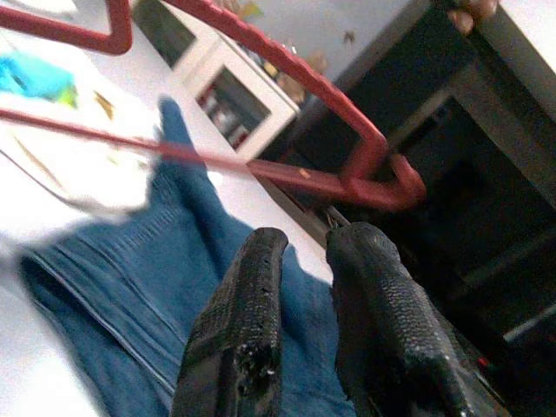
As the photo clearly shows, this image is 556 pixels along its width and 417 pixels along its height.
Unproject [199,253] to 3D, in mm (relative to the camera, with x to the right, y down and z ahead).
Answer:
(-71, 46, 320)

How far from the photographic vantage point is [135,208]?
0.324 m

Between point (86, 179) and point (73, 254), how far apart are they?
0.083 metres

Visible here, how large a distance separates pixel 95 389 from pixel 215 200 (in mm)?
191

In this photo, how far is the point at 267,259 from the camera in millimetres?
79

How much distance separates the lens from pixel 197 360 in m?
0.060

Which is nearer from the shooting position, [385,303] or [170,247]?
[385,303]

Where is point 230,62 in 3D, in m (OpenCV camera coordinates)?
(-0.167, -0.503, 1.271)

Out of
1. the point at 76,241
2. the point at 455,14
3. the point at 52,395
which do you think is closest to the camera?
the point at 52,395

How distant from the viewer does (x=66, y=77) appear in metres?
0.333

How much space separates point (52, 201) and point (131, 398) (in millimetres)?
159

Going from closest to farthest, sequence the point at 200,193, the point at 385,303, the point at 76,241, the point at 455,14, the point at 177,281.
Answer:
the point at 385,303 → the point at 76,241 → the point at 177,281 → the point at 200,193 → the point at 455,14

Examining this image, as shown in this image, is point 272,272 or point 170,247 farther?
point 170,247

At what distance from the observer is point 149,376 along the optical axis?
0.662 ft

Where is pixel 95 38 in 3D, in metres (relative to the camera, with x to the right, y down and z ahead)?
(-0.066, -0.059, 0.127)

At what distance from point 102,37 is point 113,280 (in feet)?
0.477

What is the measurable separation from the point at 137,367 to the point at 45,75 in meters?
0.274

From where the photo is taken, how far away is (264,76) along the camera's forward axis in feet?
4.177

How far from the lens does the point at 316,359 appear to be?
0.790 feet

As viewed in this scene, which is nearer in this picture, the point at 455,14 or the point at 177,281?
the point at 177,281

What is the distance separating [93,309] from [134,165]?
6.76 inches

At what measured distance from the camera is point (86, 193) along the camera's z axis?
0.272 m

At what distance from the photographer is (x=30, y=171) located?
260 millimetres
